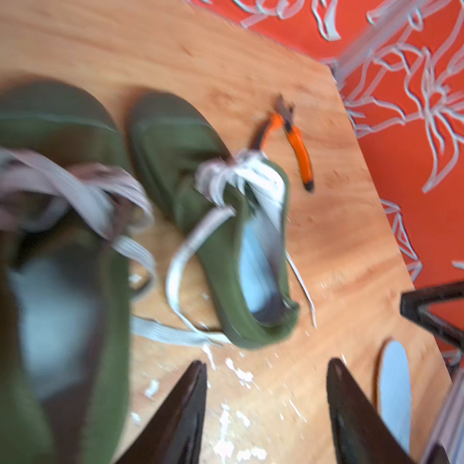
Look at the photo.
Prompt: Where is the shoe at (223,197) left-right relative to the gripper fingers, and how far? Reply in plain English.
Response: Roughly 3.6 centimeters to the left.

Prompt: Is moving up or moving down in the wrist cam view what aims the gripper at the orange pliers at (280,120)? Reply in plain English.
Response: The gripper should go up.

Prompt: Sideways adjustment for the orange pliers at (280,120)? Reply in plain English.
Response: Close to 2.3 centimeters to the right.

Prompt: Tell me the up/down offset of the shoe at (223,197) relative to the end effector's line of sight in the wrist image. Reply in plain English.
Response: Should be 0.5 centimeters up.

